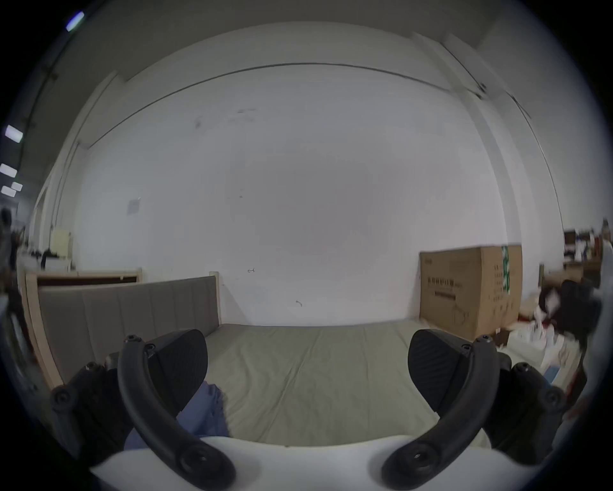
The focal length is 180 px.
viewer distance to the spot at (291,182): 128 cm
the spot at (208,314) camera distance: 100 cm
the spot at (438,149) depth (from camera): 128 cm
